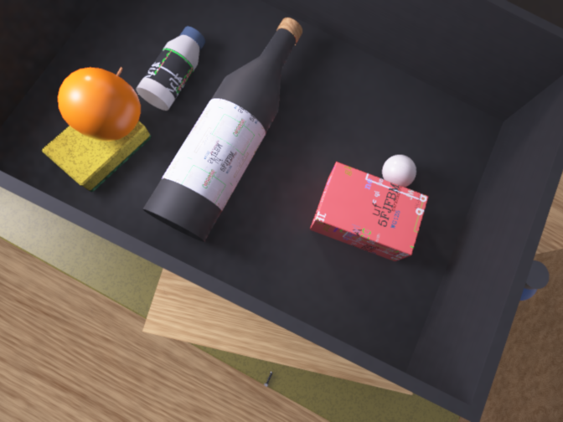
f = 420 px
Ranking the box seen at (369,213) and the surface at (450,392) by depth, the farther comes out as the box seen at (369,213).
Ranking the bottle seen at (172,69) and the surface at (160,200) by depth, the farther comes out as the bottle seen at (172,69).
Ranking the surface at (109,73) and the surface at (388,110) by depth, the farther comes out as the surface at (388,110).
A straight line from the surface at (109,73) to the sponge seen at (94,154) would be 3.9 inches long.
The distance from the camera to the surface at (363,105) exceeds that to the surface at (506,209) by 5.4 inches.
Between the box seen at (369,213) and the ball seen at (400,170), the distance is 3.1 inches.
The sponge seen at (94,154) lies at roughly 20.1 inches from the camera.
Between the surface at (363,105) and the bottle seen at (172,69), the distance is 10.0 inches.
